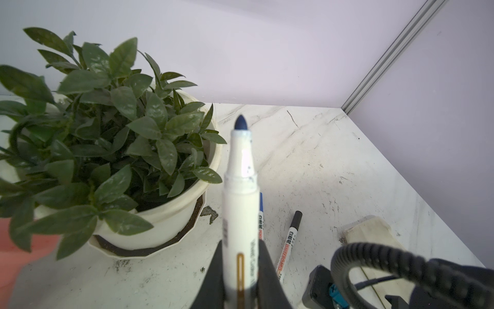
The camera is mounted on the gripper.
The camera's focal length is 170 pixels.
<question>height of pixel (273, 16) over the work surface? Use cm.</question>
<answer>19.8</answer>
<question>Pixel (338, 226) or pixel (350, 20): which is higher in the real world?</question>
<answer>pixel (350, 20)</answer>
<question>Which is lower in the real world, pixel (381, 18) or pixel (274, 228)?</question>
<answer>pixel (274, 228)</answer>
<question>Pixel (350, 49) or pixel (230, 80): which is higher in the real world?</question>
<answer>pixel (350, 49)</answer>
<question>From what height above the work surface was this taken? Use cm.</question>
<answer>27.9</answer>
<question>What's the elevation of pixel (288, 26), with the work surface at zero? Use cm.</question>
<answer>18.9</answer>
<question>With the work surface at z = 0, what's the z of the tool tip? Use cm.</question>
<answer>17.8</answer>
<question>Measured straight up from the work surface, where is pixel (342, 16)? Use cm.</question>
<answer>23.6</answer>
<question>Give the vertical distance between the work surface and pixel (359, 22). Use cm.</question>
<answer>23.7</answer>
